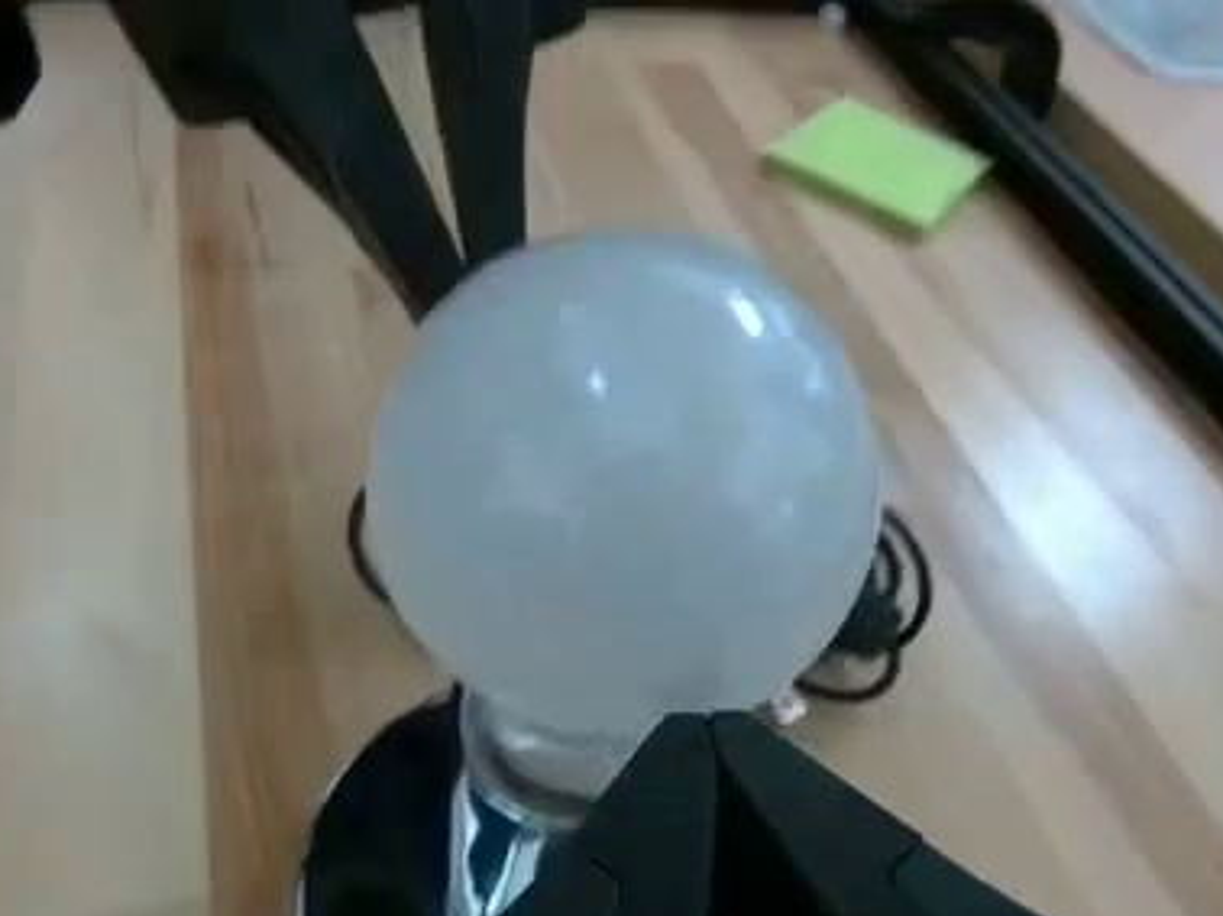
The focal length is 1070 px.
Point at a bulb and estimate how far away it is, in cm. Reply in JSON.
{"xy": [626, 487], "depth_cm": 12.5}
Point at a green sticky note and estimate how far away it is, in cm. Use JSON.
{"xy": [855, 150], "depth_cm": 44.1}
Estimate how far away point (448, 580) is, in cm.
13.4
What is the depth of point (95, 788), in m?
0.222
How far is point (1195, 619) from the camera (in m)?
0.302
